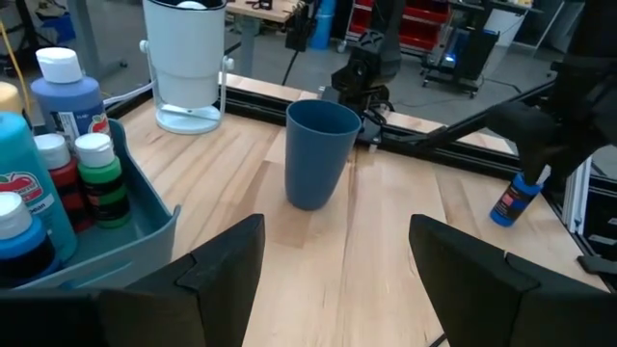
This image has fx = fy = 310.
- Swinging the camera right or left would put the green-labelled paint bottle at (99, 167) closer to the centre of view. Which is it?
A: right
B: left
- B
- On which side should I place a label so it sits over the white cap at (59, 62), left or right?
A: right
B: left
- B
- If the picture loses rows of pixels from its top, does the white cap at (59, 62) outlast the red paint bottle at (52, 147)?
A: no
B: yes
- A
